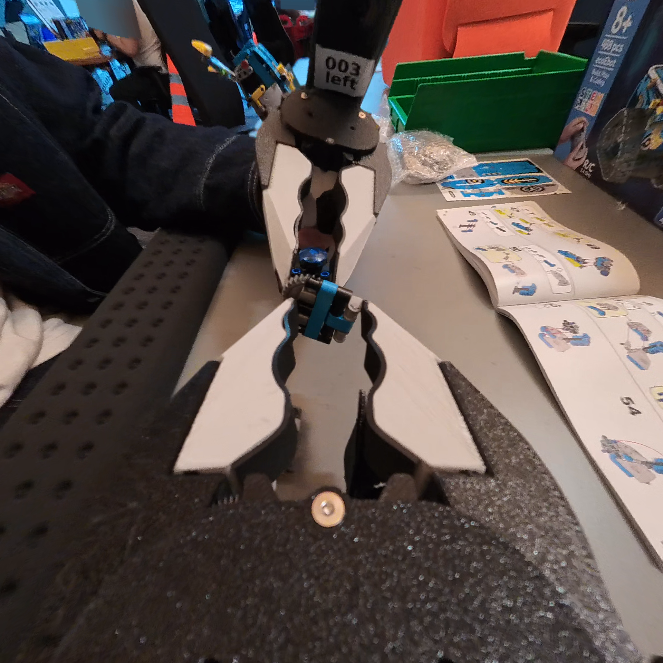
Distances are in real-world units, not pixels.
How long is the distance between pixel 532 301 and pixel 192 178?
37.2 centimetres

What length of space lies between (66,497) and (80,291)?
10.57 inches

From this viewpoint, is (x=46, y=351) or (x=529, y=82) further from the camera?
(x=529, y=82)

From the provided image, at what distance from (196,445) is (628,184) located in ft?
1.736

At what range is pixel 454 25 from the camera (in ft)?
1.689

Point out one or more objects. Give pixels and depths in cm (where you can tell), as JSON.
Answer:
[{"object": "sticker sheet", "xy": [502, 183], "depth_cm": 41.4}, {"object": "open instruction booklet", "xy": [559, 279], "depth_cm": 25.1}, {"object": "green bin", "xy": [491, 100], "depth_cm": 43.0}, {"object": "crumpled clear bag", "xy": [426, 157]}, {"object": "kit box", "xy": [617, 107], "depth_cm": 34.6}, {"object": "orange cone", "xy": [179, 97]}]

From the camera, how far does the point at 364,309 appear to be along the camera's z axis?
0.124 m

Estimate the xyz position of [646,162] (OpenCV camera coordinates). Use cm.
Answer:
(36.2, -19.4, 31.9)

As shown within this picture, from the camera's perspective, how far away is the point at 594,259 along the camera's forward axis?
10.17 inches

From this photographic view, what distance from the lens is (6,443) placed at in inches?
7.00

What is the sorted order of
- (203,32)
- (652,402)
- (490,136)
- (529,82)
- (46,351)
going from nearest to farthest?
(652,402) → (46,351) → (529,82) → (490,136) → (203,32)

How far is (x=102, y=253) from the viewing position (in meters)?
0.336

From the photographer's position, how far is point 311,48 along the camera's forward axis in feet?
0.596

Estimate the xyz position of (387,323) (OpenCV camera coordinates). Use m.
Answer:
(0.023, -0.003, 0.113)

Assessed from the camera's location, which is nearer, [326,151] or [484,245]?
[326,151]

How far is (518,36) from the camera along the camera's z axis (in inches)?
21.11

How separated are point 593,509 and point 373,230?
0.317 metres

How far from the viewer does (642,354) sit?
20.4 cm
